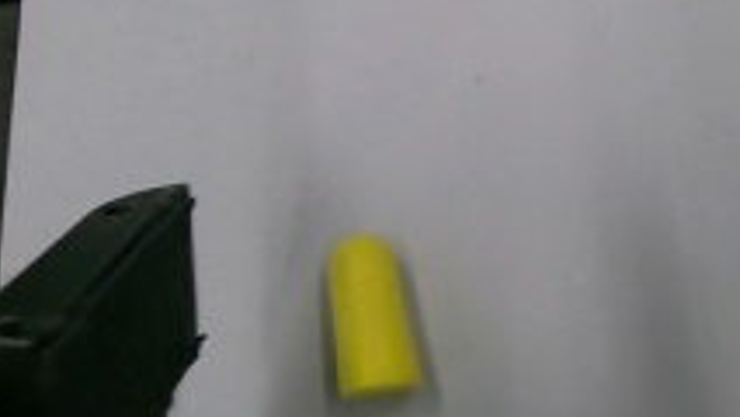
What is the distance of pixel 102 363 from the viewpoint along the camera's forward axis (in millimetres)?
72

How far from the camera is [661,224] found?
12.3 centimetres

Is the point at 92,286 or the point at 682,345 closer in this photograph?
the point at 92,286

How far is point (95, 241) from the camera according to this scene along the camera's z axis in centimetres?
7.9

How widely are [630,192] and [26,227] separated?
0.346 feet

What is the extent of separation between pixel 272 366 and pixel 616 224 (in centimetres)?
6.1

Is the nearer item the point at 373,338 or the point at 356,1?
the point at 373,338

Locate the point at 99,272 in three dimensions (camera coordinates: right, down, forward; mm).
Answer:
(-26, 6, 73)

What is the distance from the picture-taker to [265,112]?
13.6 centimetres

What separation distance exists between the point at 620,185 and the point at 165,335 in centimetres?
7.8

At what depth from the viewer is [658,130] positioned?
12.6cm

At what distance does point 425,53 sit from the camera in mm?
135

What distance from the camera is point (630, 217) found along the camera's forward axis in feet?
0.406

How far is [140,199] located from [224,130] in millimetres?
50

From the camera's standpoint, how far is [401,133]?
0.132 meters

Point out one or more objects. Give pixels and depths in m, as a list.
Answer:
- yellow earplug (373, 317): 0.115 m

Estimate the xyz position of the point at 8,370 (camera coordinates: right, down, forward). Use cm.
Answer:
(-2.9, 1.3, 6.3)
